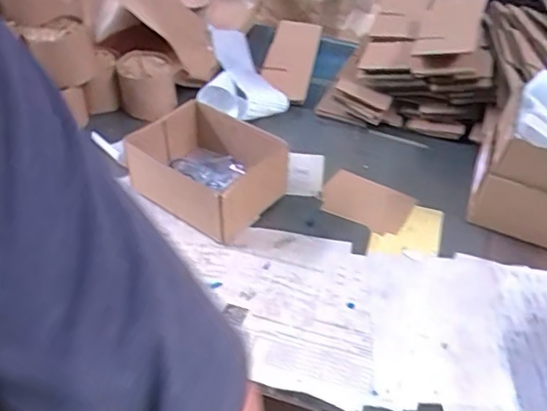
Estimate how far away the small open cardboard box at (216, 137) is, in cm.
79.7
